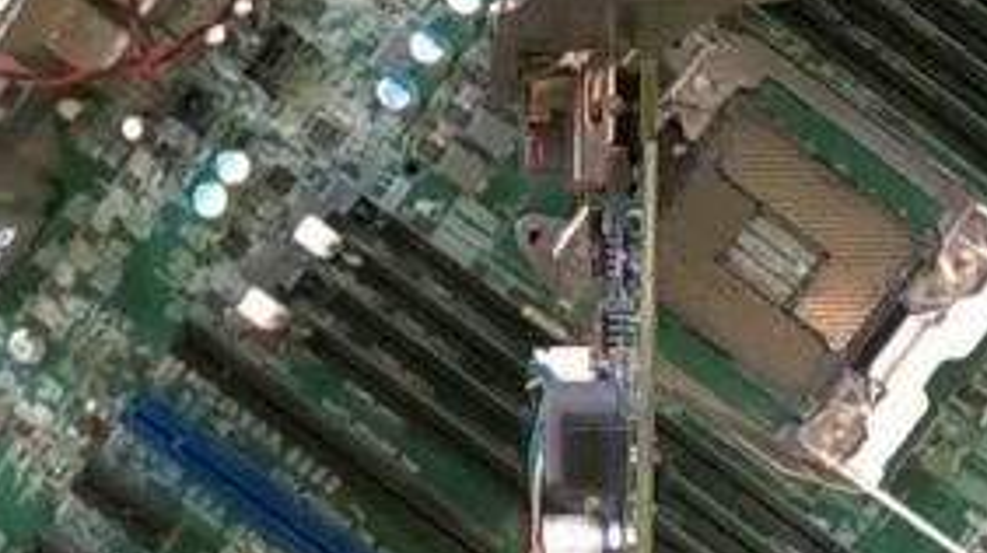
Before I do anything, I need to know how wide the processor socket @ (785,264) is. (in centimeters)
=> Maybe 5.9 cm.
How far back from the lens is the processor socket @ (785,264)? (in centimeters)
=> 31.7 cm or so.
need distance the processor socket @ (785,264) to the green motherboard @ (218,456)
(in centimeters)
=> It comes to 13.8 cm.
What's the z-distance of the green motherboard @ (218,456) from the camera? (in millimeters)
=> Roughly 321 mm from the viewpoint.
